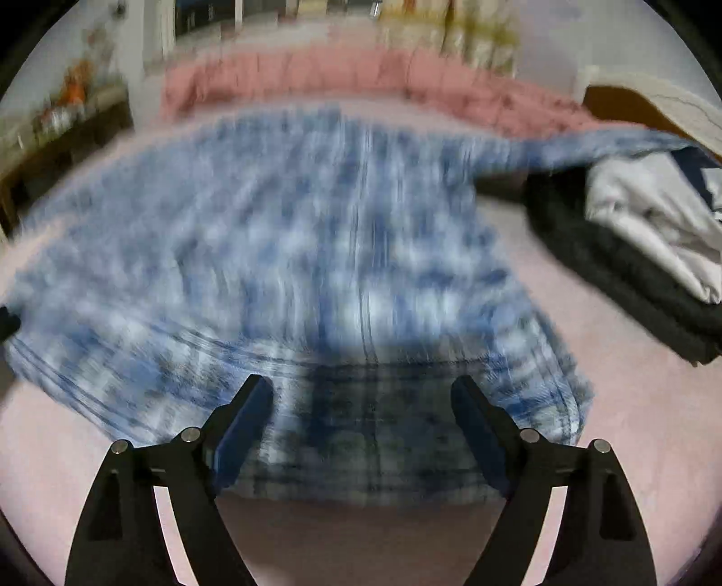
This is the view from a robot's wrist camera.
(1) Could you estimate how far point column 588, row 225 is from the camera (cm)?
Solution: 18.0 cm
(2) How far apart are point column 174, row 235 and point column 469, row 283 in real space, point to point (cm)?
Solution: 25.3 cm
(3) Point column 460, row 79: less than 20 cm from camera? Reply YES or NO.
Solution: NO
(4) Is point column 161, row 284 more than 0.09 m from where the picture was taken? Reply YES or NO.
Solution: YES
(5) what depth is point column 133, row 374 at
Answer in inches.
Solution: 4.6 in
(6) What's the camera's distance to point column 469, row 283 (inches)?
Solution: 7.1 in
